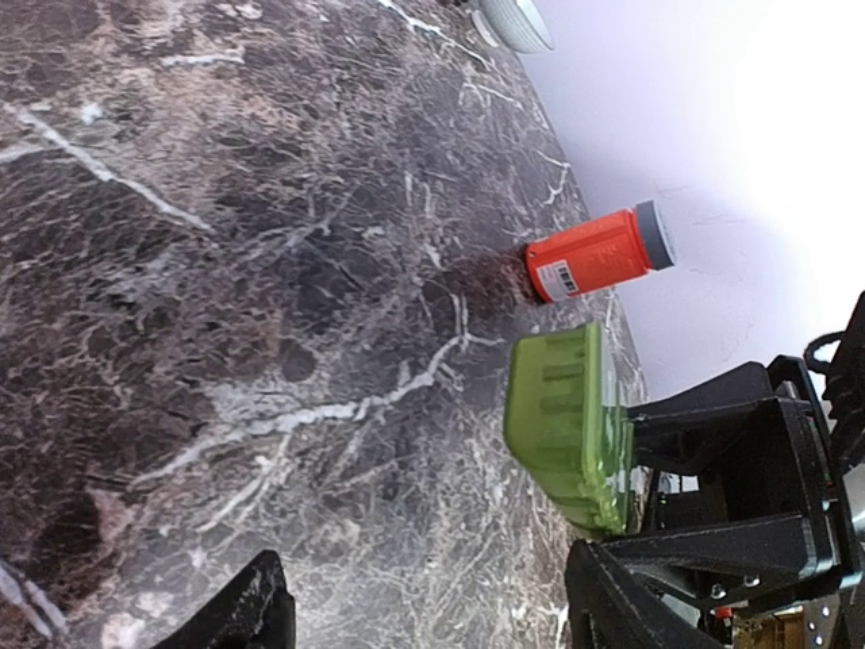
Prompt: The orange pill bottle: how wide? Answer in millimeters. Leave out the unit.
Response: 50

Prompt: What's the distance from my viewpoint to the organizer? Answer in millimeters. Leave out the unit.
Response: 94

